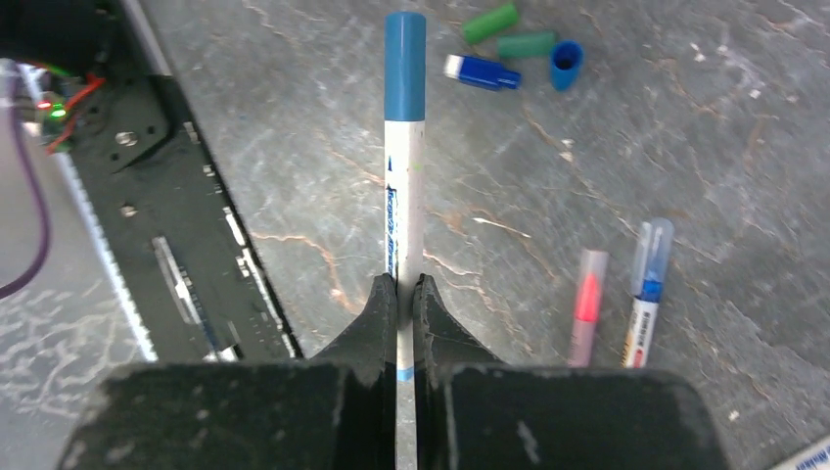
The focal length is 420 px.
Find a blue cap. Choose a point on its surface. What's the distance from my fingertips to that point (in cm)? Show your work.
Where the fingertips would meet: at (408, 284), depth: about 15.0 cm
Blue cap: at (404, 36), depth: about 12.3 cm
Ahead = object depth - fingertip depth = 12.3 - 15.0 = -2.7 cm
Right of the fingertips: about -0.1 cm
Down from the fingertips: about -7.5 cm
Total distance = sqrt(ahead^2 + right^2 + down^2) = sqrt((-2.7)^2 + (-0.1)^2 + (-7.5)^2) = 8.0 cm
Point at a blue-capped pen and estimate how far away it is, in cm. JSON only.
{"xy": [652, 254], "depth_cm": 21.6}
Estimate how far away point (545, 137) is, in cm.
23.7
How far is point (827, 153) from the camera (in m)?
0.201
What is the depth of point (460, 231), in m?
0.254
